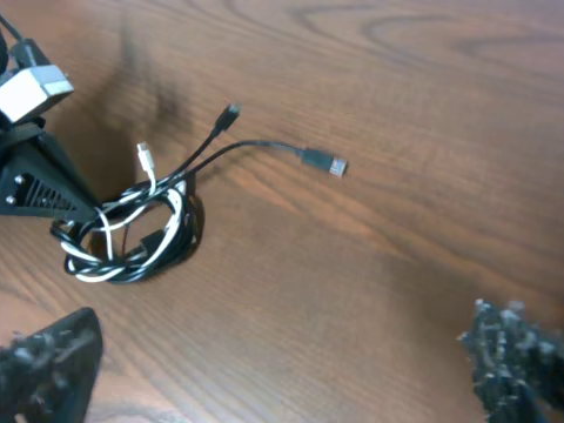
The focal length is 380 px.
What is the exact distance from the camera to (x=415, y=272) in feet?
0.956

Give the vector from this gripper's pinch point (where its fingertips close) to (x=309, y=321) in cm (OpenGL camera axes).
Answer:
(2.2, -4.9, -19.4)

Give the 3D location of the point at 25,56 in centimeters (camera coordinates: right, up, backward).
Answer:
(-19.7, 11.8, -28.6)

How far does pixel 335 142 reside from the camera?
0.365 m

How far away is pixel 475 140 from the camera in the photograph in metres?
0.337

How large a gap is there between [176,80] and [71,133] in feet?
0.456

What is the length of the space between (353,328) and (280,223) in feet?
0.349

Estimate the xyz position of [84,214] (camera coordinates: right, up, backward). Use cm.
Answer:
(-17.1, -0.3, -32.5)

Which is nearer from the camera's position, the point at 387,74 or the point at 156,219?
the point at 156,219

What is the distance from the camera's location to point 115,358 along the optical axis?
11.89 inches

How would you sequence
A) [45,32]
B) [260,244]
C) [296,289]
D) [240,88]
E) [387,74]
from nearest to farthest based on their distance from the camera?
1. [296,289]
2. [260,244]
3. [387,74]
4. [240,88]
5. [45,32]

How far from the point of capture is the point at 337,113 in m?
0.381

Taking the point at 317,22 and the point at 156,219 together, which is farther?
the point at 317,22

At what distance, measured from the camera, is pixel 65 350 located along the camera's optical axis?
80mm

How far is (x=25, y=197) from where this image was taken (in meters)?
0.309

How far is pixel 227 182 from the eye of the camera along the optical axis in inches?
14.38

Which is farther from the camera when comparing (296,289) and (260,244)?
(260,244)

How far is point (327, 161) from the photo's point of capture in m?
0.355

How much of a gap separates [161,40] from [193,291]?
355 millimetres

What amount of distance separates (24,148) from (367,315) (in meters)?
0.297

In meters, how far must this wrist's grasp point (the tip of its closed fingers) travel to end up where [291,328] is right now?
0.201

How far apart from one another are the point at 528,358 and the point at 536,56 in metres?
0.397

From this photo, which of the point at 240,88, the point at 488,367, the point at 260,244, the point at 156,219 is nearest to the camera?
the point at 488,367

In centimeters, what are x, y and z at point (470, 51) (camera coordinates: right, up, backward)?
(19.3, 16.4, -38.8)

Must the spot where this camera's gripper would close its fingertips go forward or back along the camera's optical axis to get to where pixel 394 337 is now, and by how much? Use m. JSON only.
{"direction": "forward", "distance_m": 0.177}

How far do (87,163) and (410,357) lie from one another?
14.58 inches

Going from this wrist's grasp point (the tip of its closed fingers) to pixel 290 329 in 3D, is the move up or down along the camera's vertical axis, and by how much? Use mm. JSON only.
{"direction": "down", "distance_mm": 55}
